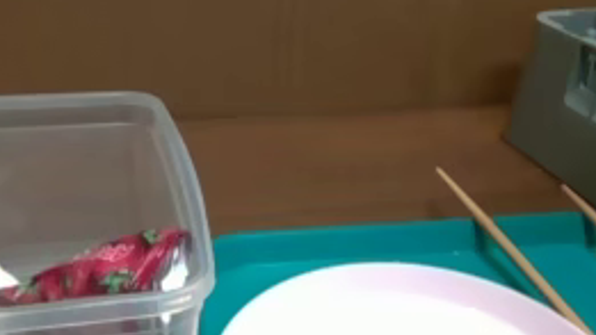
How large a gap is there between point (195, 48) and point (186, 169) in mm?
308

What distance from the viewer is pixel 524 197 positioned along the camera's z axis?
21.37 inches

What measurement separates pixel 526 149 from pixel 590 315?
221 mm

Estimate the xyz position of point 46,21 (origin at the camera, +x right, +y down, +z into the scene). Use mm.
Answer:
(-193, -112, 565)

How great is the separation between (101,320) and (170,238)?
0.165ft

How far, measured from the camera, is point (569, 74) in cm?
56.4

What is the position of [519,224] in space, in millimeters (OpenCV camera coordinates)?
(139, 37, 476)

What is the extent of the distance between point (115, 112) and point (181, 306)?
0.170 m

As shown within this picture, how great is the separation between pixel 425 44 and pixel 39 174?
379mm

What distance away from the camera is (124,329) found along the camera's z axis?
0.233 metres

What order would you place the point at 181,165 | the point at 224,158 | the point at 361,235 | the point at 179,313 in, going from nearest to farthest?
the point at 179,313
the point at 181,165
the point at 361,235
the point at 224,158

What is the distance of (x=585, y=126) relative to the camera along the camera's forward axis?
0.548m

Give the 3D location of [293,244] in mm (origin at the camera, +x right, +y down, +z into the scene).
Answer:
(-3, 46, 439)

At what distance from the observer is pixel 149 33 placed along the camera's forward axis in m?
0.588

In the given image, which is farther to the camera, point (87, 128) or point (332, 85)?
point (332, 85)

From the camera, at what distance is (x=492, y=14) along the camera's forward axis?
657mm

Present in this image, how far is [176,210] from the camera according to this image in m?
0.295

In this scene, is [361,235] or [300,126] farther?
[300,126]

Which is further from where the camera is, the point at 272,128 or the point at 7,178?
the point at 272,128

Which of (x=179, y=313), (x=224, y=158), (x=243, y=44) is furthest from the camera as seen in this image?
(x=243, y=44)

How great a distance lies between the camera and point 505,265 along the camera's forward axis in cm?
44.9

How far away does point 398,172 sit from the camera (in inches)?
22.22

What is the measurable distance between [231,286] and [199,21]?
261mm
